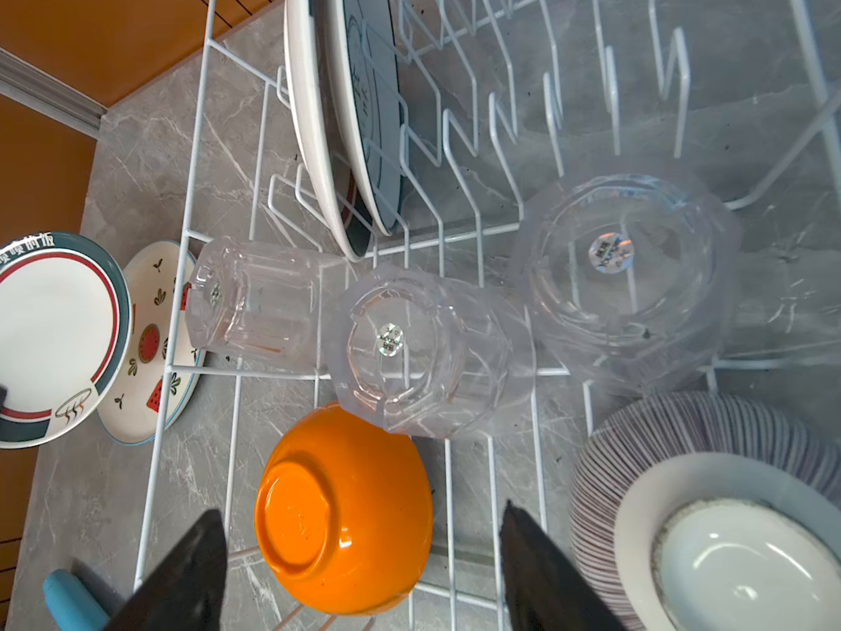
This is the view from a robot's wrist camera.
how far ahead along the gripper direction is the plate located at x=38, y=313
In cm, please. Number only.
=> 28.9
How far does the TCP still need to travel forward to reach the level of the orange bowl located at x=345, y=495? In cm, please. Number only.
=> 9.1
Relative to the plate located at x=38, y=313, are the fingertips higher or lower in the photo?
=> lower
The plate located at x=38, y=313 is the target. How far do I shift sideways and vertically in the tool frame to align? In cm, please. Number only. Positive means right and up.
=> -30.1, -11.3
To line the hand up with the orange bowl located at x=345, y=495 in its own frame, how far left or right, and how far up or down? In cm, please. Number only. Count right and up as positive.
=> -0.7, -10.3
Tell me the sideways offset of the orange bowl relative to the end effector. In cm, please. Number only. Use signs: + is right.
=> -0.7
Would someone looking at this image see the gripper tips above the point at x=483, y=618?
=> yes
